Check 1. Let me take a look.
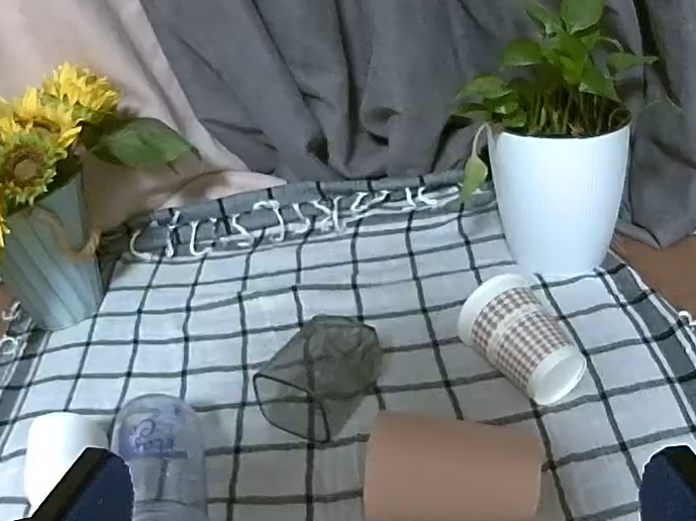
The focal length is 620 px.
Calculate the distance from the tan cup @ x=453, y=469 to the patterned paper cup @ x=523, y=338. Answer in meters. Approx. 0.136 metres.
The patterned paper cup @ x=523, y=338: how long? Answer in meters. Approx. 0.109 metres.
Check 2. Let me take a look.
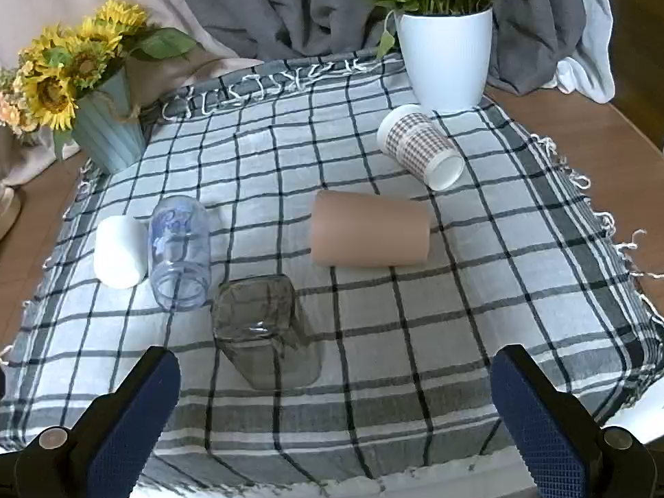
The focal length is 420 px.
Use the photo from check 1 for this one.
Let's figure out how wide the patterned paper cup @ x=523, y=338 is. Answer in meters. Approx. 0.062 metres.
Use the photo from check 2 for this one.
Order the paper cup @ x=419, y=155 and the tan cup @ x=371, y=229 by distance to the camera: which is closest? The tan cup.
